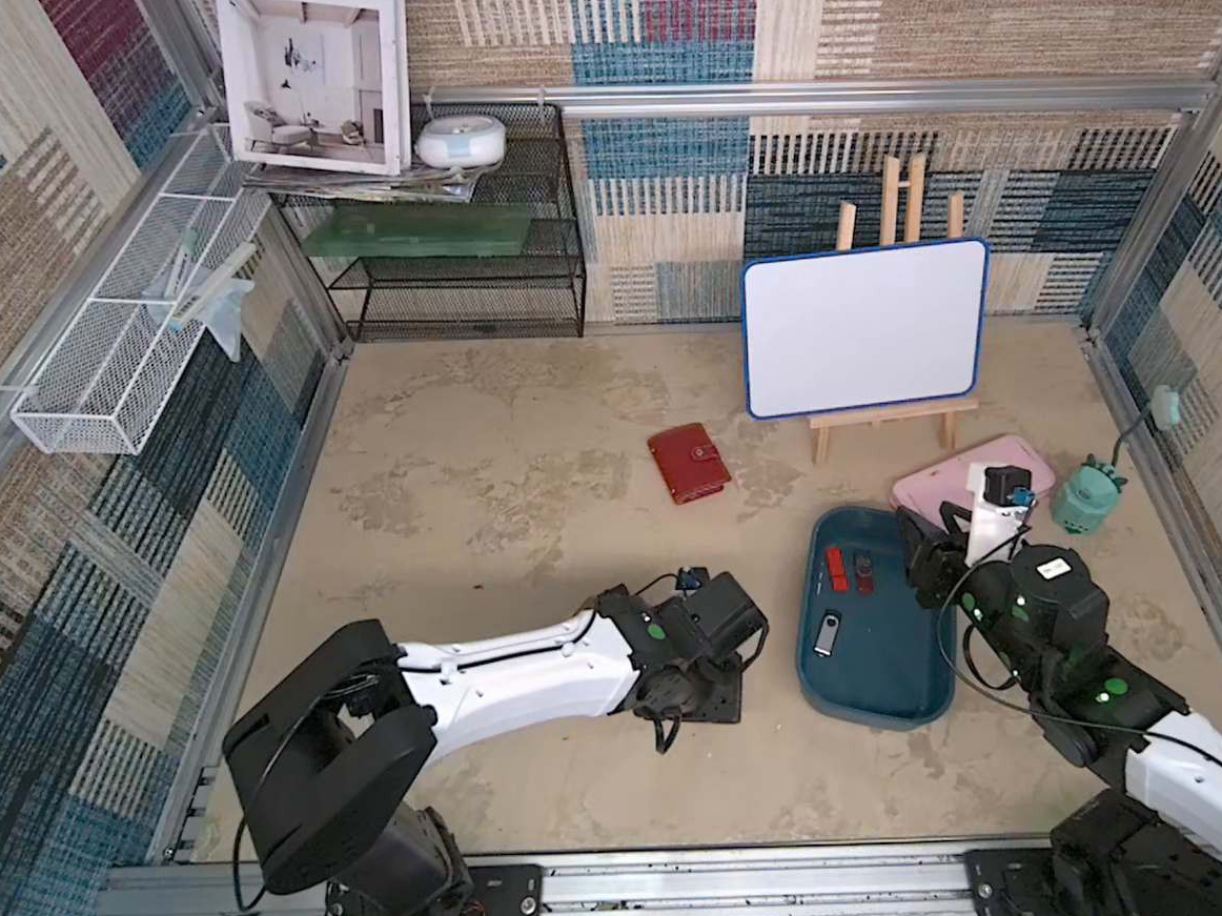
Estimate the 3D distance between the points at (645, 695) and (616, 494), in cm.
45.9
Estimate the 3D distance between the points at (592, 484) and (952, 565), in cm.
50.5
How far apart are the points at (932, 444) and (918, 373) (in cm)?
12.6
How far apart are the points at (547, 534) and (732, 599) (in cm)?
40.4
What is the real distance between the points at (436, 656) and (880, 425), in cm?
70.4
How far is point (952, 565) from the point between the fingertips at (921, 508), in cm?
10.7
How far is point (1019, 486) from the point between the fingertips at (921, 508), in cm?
14.3
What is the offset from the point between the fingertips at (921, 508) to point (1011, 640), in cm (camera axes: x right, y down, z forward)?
2.9, 8.9, -15.2
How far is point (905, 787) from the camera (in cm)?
82.2
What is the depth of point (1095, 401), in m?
1.14
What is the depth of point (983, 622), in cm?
68.3
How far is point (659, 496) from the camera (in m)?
1.04
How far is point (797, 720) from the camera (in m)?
0.86
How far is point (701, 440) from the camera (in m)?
1.09
